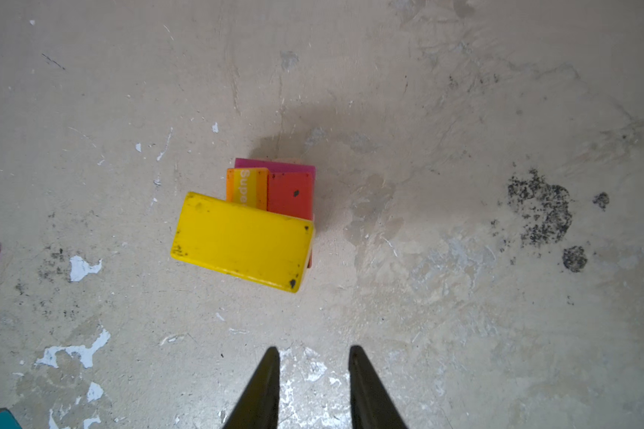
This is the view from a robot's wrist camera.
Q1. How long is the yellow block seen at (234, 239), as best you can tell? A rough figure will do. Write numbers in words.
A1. two inches

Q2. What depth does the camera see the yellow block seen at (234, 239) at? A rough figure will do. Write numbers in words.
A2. four inches

